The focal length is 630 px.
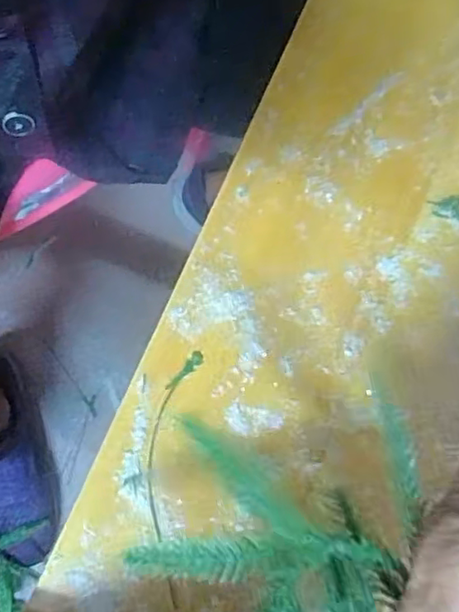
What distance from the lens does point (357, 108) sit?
0.305 metres

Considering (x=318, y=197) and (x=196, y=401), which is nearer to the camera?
(x=196, y=401)

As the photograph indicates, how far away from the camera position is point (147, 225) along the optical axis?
79.3 centimetres

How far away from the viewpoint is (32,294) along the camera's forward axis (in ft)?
2.439

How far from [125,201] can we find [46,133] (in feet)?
1.464

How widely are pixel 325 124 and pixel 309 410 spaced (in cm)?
13.1

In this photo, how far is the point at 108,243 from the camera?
0.784m

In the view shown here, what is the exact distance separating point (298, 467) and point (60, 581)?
105 millimetres

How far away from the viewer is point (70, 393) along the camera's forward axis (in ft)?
2.407

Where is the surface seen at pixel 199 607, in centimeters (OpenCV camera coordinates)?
(-1.3, 11.8, 24.8)

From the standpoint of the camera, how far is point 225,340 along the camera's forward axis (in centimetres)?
26.9

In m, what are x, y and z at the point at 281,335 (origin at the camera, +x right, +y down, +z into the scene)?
(0.020, 0.012, 0.275)

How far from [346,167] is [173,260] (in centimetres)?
51.0

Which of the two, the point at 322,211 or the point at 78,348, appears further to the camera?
the point at 78,348

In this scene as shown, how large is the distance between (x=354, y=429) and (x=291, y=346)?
42mm

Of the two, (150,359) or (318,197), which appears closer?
(150,359)

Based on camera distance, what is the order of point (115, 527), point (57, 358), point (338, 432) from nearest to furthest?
point (115, 527) < point (338, 432) < point (57, 358)

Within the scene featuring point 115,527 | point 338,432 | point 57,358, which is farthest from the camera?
point 57,358

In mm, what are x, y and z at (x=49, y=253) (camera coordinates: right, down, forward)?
(-229, -66, 759)

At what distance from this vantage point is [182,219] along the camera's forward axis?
79.3cm

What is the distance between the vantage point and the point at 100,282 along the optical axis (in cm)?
77.5

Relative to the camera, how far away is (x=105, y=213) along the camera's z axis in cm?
78.7

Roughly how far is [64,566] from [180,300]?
0.117 m
